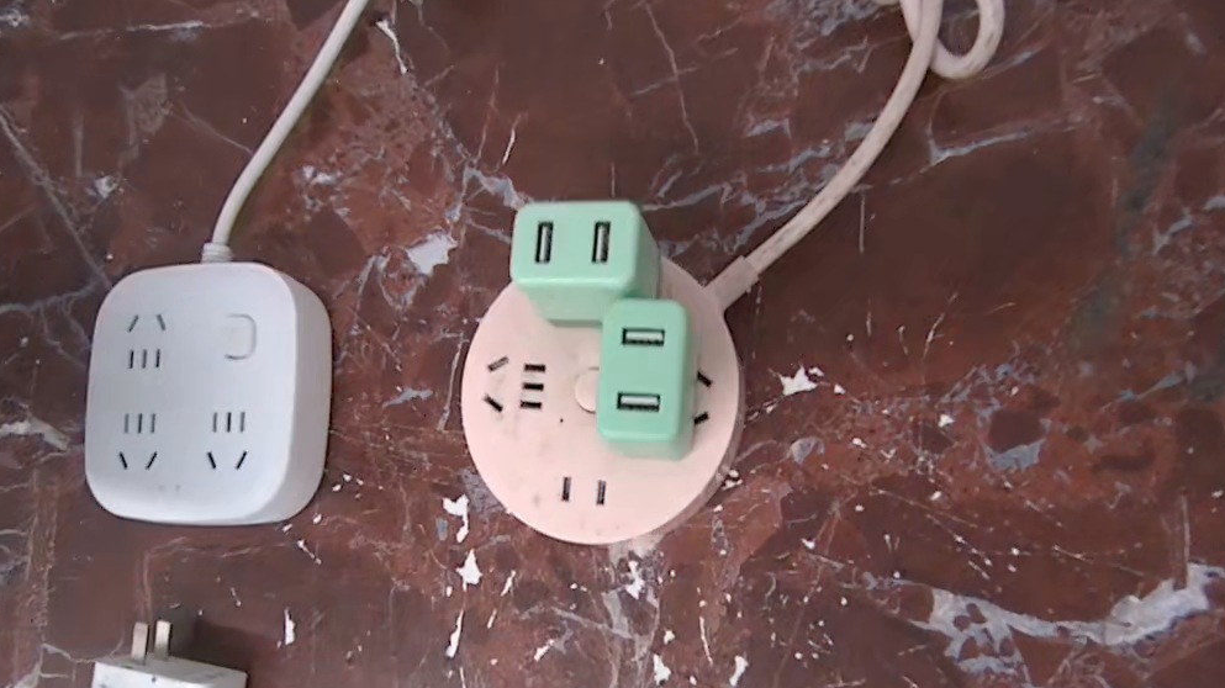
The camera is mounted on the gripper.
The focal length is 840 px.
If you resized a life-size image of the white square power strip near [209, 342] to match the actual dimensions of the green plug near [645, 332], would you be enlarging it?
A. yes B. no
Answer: B.
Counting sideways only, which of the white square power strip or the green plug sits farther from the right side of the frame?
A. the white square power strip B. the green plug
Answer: A.
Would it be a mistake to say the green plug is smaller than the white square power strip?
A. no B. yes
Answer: A.
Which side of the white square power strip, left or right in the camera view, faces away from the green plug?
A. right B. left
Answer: B.
